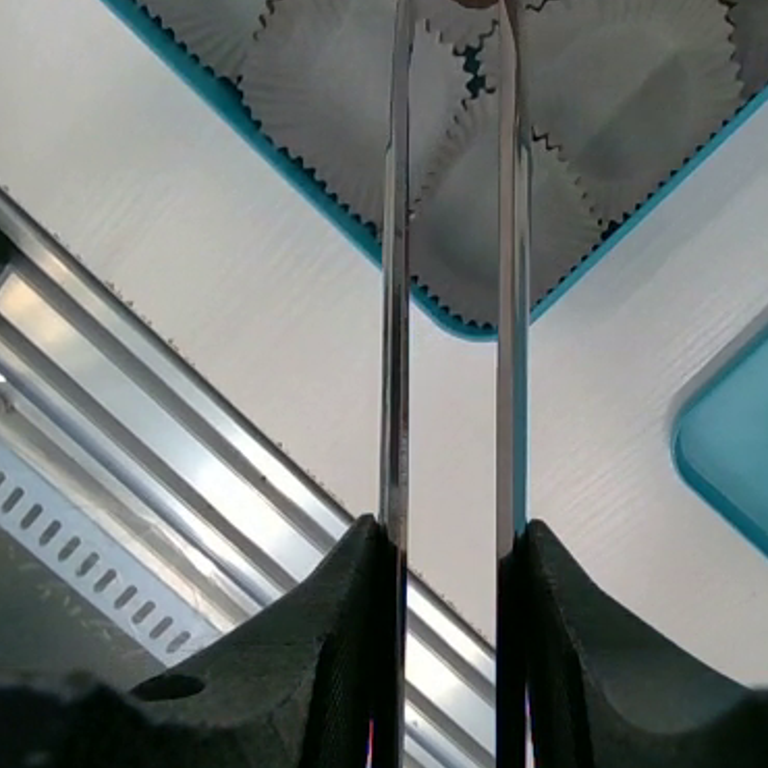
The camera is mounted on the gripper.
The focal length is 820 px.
Teleop check — nudging the hand 10 cm forward, would it still be short of the vacant crinkled paper cup at 314,75?
Answer:
Yes
Tell me the sideways offset of the vacant crinkled paper cup at 314,75 relative to the end effector. (in cm) Roughly is fine.
Answer:
Left by 5 cm
